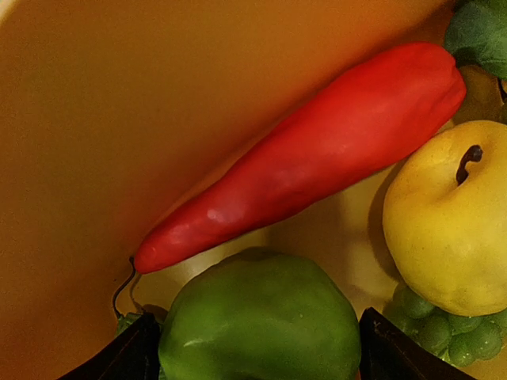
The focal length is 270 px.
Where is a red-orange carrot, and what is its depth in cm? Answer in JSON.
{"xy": [317, 150], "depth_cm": 8.9}
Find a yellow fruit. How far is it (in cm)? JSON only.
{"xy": [447, 221], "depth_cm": 6.8}
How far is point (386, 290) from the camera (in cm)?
12.6
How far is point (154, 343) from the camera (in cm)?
8.4
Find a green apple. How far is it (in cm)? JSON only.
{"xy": [261, 321], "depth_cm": 6.8}
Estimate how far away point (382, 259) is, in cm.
12.5
